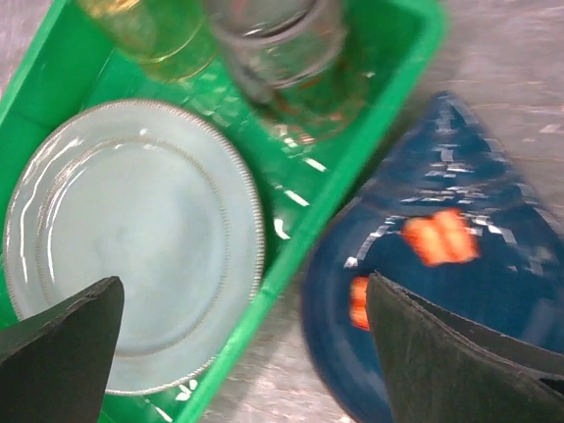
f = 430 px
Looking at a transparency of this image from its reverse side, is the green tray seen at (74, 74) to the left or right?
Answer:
right
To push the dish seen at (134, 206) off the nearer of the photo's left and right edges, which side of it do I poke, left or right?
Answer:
right
